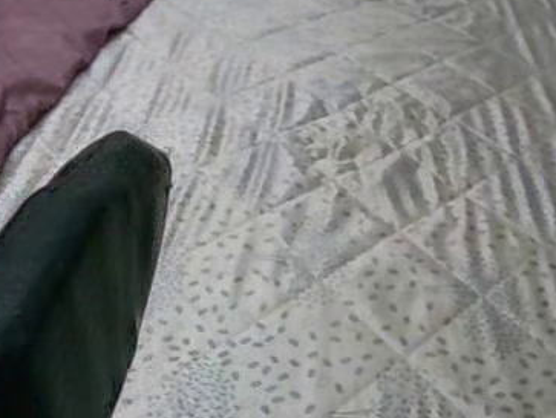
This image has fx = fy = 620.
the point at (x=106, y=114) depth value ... 0.71 m.
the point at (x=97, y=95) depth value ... 0.73 m.
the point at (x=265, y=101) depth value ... 0.73 m.
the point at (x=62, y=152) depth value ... 0.66 m.
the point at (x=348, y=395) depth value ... 0.47 m.
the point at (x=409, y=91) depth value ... 0.76 m.
